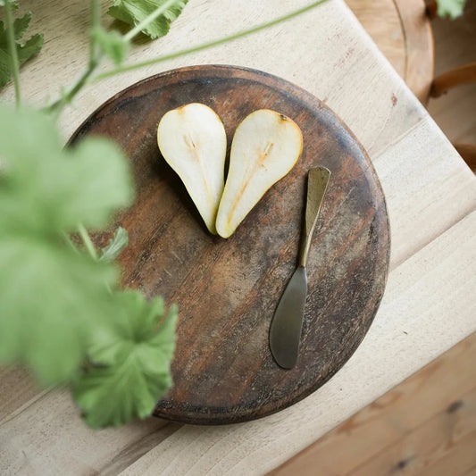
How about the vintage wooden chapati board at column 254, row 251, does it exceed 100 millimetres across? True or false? True.
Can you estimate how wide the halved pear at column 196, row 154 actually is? Approximately 46 millimetres.
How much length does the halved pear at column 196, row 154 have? Roughly 99 millimetres.
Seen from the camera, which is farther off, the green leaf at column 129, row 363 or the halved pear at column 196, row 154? The halved pear, it's more distant.
